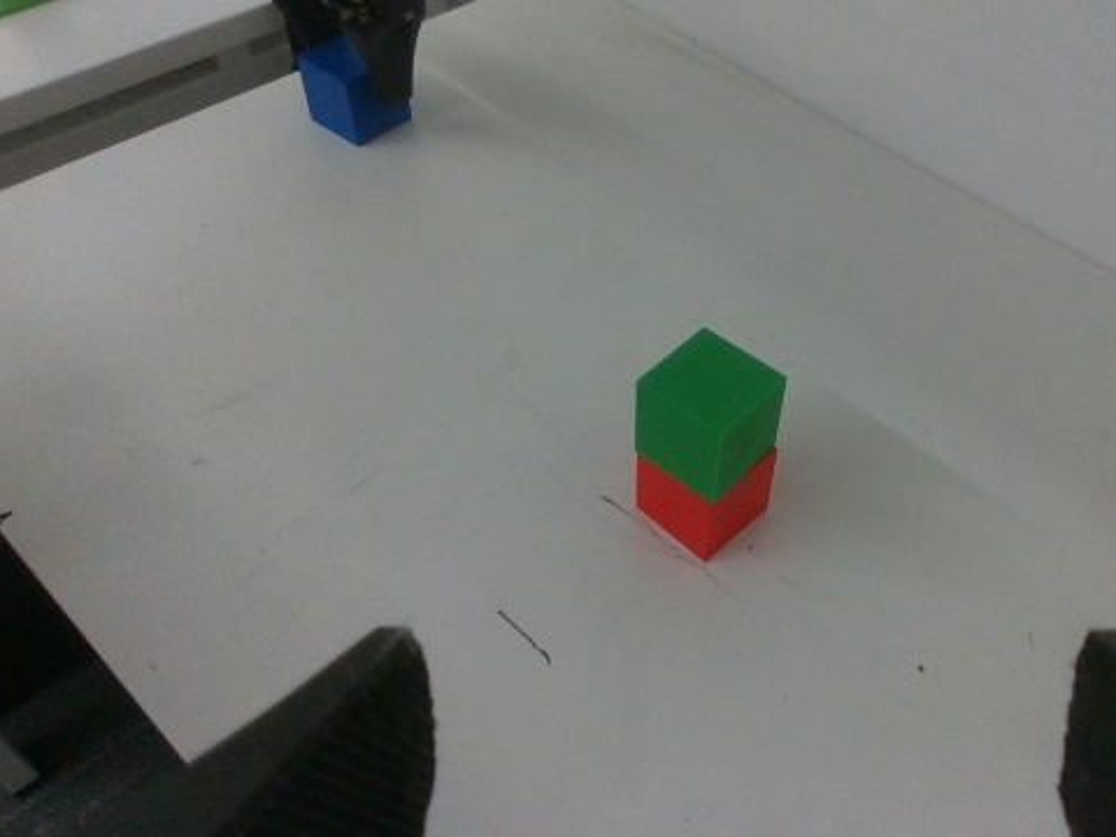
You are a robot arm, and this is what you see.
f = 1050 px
Measured in 3D, the distance from the green cube at (x=712, y=391) to the dark-blue matte cube at (x=345, y=105) is 40 cm.
Comparing the dark-blue matte cube at (x=345, y=105) and the green cube at (x=712, y=391), the smaller distance from the camera belongs to the green cube.
Side to side, the width of the green cube at (x=712, y=391) is about 7 cm.
